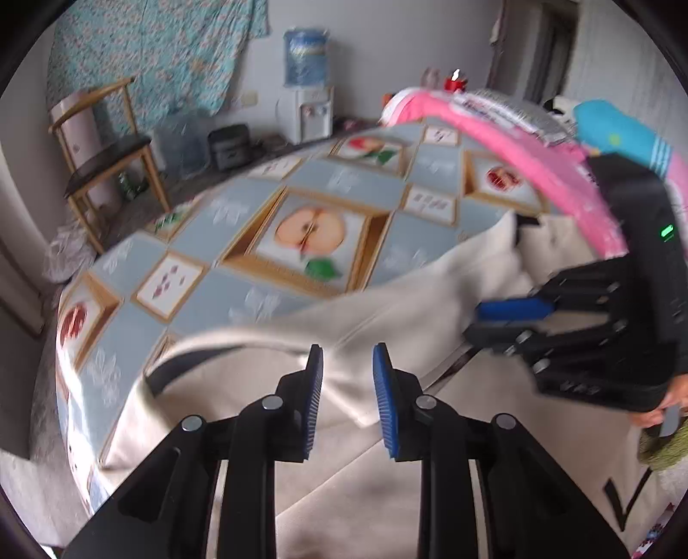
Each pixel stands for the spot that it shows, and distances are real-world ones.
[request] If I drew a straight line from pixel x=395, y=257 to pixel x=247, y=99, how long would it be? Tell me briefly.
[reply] About 65.6 in, straight-line.
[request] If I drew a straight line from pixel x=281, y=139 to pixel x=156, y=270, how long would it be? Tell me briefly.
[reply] About 63.9 in, straight-line.
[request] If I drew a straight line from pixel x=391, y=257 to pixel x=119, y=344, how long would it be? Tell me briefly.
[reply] About 10.3 in, straight-line.
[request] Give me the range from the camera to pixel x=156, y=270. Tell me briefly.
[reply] Somewhere near 8.7 in.
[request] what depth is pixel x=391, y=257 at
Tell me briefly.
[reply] About 9.3 in.
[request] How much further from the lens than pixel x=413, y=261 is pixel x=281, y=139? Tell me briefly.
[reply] Looks like 49.9 in.
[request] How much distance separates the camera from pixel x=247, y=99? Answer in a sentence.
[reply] I'd say 49.2 in.
